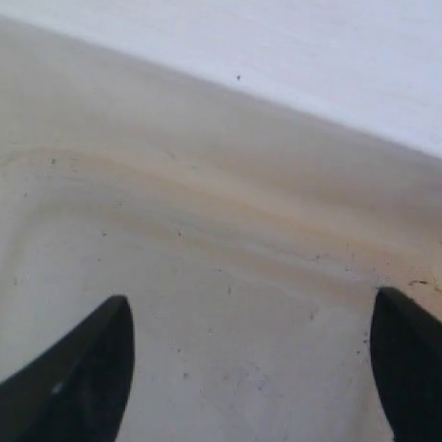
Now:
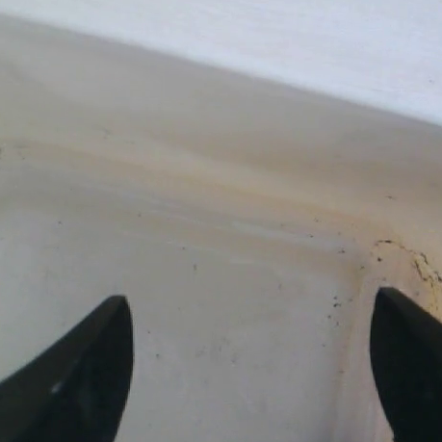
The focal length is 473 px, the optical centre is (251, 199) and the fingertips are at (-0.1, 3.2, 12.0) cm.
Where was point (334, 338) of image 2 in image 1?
[361, 374]
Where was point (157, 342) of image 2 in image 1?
[185, 361]
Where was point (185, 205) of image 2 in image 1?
[225, 229]
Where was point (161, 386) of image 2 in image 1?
[186, 406]
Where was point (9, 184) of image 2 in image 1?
[59, 193]
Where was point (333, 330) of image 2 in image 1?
[361, 366]
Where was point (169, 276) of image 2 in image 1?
[202, 297]
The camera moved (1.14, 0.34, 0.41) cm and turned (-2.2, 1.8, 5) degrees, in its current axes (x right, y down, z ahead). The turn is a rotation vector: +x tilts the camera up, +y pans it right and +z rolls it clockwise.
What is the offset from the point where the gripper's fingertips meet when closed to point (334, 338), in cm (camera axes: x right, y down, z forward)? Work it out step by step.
Match in image 1: (361, 374)
Lens distortion: small
Without the rotation = (361, 374) rotated by (2.2, -1.8, -5) degrees = (358, 343)
Disparity in x = 358 - 334 = 24 px
Pixels from centre = 358 - 251 = 107 px
Depth = (focal length · move right - pixels from centre · move ahead) / disparity = (473 · 1.14 - 107 · 0.41) / 24 = (539.22 - 43.87) / 24 = 495.35 / 24 = 20.6 cm
Right of the camera = (x - centre x) · depth / focal length = (334 - 251) · 20.6 / 473 = 3.6 cm
Down from the camera = (y - centre y) · depth / focal length = (338 - 199) · 20.6 / 473 = 6.1 cm
Offset = (right, down, depth) - fingertips = (3.6, 6.1, 20.6) - (-0.1, 3.2, 12.0) = (3.7, 2.9, 8.6) cm
Would the fingertips close on that exact spot? no
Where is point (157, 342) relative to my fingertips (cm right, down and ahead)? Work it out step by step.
Match in image 1: (185, 361)
Lens distortion: small
Without the rotation = (185, 361) rotated by (2.2, -1.8, -5) degrees = (184, 347)
Disparity in x = 184 - 157 = 27 px
Pixels from centre = 184 - 251 = -67 px
Depth = (focal length · move right - pixels from centre · move ahead) / disparity = (473 · 1.14 - (-67) · 0.41) / 27 = (539.22 - (-27.47)) / 27 = 566.69 / 27 = 21.0 cm
Right of the camera = (x - centre x) · depth / focal length = (157 - 251) · 21.0 / 473 = -4.2 cm
Down from the camera = (y - centre y) · depth / focal length = (342 - 199) · 21.0 / 473 = 6.3 cm
Offset = (right, down, depth) - fingertips = (-4.2, 6.3, 21.0) - (-0.1, 3.2, 12.0) = (-4.1, 3.1, 9.0) cm
Would the fingertips close on that exact spot? no
